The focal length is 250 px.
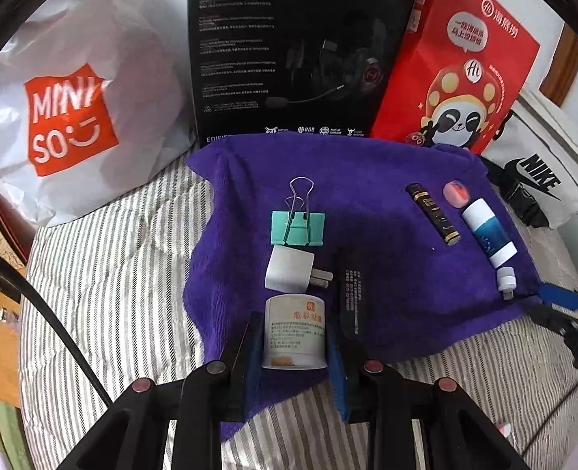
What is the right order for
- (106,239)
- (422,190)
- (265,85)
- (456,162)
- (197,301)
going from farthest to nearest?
(456,162), (422,190), (265,85), (106,239), (197,301)

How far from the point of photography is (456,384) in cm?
5.7

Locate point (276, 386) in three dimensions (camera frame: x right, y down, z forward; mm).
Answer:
(-9, 97, 139)

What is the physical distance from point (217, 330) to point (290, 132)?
19.1cm

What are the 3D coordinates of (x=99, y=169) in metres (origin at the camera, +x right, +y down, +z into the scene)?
(-0.159, -0.060, 0.161)

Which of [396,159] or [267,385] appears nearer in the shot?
[267,385]

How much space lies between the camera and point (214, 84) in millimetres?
199

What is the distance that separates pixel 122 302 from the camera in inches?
6.38

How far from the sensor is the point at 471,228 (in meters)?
0.229

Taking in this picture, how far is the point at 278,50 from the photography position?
0.184 metres

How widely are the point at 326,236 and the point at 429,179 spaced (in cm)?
16.9

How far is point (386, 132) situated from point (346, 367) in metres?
0.285

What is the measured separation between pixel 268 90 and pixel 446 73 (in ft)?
0.677

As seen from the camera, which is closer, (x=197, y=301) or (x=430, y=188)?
(x=197, y=301)

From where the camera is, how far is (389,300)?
180 millimetres

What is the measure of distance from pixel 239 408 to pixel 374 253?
171 mm

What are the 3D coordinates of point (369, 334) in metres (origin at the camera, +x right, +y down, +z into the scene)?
(0.058, 0.071, 0.163)

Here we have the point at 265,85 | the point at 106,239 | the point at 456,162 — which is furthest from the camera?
the point at 456,162

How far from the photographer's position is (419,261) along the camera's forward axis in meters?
0.204

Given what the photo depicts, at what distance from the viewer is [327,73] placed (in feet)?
0.700

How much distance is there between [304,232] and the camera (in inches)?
7.62

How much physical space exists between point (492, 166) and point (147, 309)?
0.507 metres

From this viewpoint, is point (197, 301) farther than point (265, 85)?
No
